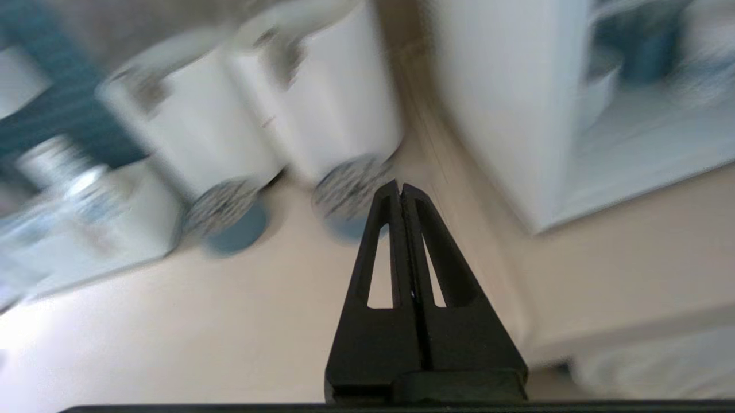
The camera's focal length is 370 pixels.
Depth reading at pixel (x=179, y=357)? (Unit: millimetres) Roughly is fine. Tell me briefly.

Maybe 491 mm.

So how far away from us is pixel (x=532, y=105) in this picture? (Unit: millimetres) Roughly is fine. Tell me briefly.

Roughly 352 mm.

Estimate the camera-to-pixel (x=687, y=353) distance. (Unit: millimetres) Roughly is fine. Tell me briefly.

Its depth is about 656 mm.

